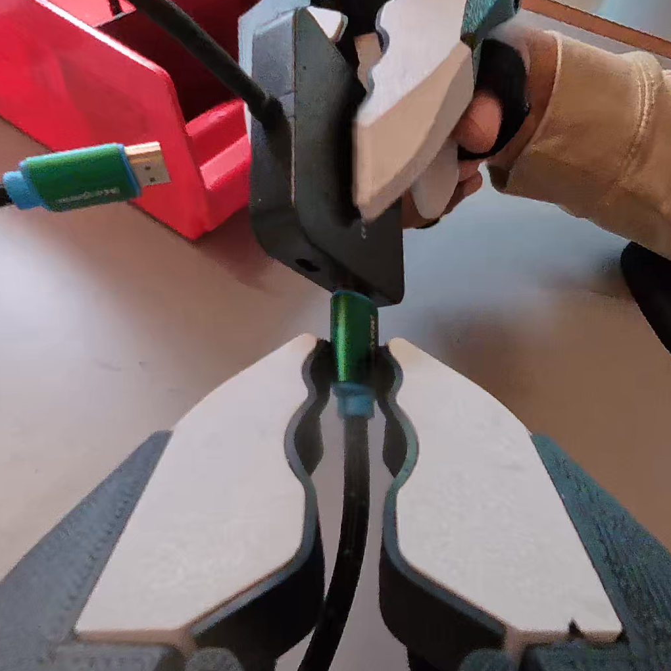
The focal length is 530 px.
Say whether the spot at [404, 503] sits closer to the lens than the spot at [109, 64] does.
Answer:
yes
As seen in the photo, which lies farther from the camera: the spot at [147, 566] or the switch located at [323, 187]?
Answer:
the switch located at [323, 187]
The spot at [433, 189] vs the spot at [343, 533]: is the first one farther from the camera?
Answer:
yes
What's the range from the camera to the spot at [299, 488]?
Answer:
8 cm
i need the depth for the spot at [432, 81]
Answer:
15 cm
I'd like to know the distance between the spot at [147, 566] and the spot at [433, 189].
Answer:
15 cm
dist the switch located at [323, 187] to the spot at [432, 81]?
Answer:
5 cm
